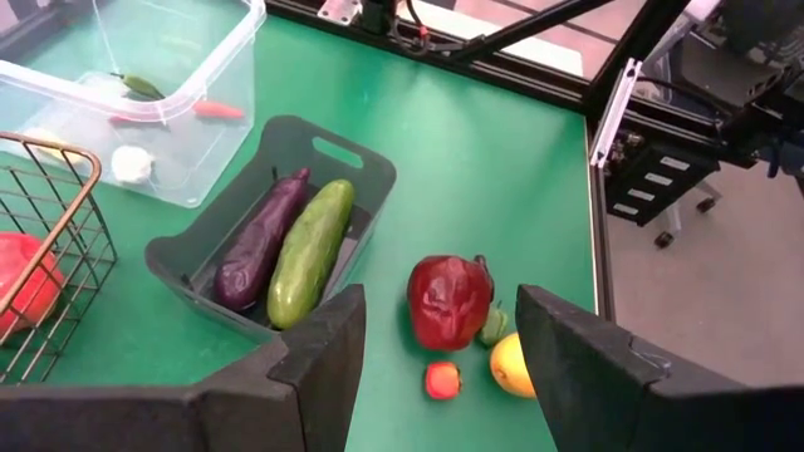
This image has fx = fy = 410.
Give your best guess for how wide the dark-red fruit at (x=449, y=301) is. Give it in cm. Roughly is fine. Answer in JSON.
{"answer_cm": 7}
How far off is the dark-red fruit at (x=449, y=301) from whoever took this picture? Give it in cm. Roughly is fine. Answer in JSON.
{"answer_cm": 34}
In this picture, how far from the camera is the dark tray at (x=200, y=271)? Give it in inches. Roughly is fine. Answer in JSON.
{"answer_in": 15}
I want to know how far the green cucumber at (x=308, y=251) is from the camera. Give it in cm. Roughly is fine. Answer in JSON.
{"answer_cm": 36}
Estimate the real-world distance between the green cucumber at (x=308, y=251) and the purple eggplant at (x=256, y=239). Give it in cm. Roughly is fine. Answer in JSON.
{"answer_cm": 5}
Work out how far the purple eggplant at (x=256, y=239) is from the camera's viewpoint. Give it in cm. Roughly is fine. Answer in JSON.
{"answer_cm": 37}
